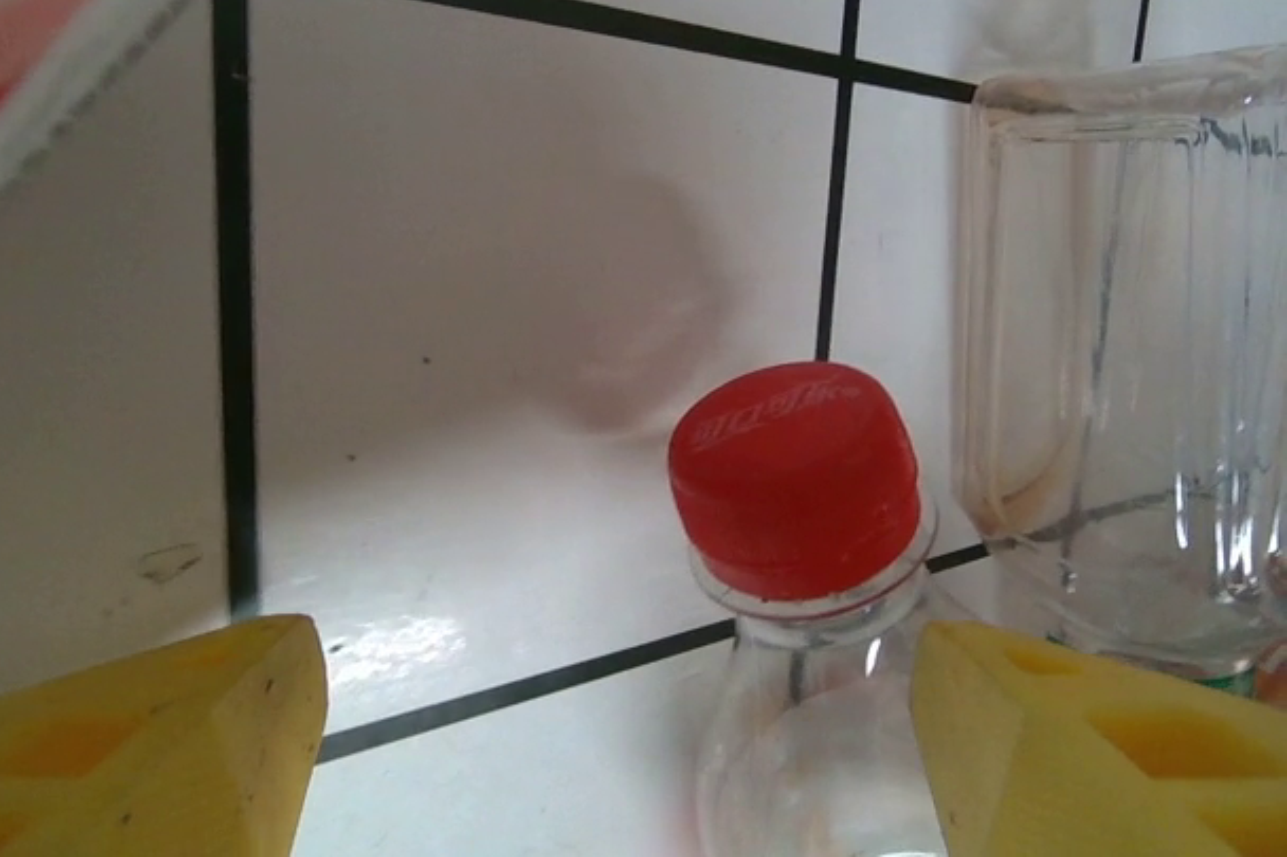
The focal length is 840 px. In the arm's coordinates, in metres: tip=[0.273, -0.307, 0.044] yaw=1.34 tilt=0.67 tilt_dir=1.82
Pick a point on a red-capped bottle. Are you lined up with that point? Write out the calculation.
Red-capped bottle: at (809, 519)
Where the gripper would land if it went straight down: (482, 558)
Gap right in the picture: about 0.019 m
Gap up in the picture: about 0.016 m
Picture right, in the arm's axes = (cos(yaw), sin(yaw)) = (cos(1.34), sin(1.34)) = (0.229, 0.973)
Picture up, in the arm's axes = (-sin(yaw), cos(yaw)) = (-0.973, 0.229)
Move = gap right * picture right + gap up * picture up = 0.019 * (0.229, 0.973) + 0.016 * (-0.973, 0.229) = (-0.011, 0.022) m
Target = tip + move = (0.273, -0.307) + (-0.011, 0.022) = (0.262, -0.285) m
Distance to move = sqrt((-0.011)^2 + 0.022^2) = 0.025 m
Lined up (within 0.02 m)? 0.025 >= 0.02, so no
